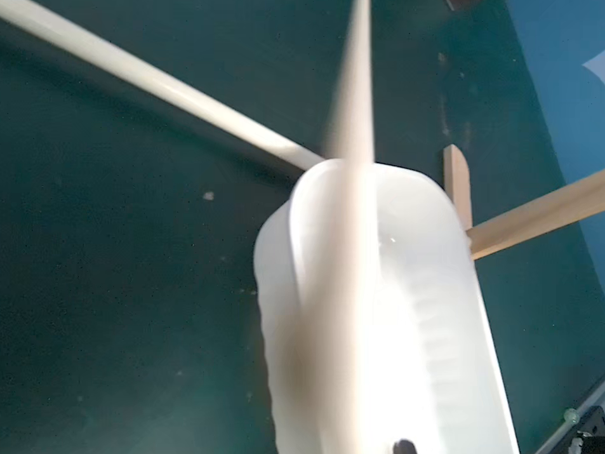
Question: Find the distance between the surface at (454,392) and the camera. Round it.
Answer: 31 centimetres

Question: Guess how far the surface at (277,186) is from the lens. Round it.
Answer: 30 centimetres

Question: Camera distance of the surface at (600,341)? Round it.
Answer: 55 centimetres

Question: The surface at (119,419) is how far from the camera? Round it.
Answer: 22 centimetres

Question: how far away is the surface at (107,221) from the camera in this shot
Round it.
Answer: 24 centimetres

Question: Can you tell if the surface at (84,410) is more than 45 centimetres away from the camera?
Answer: No

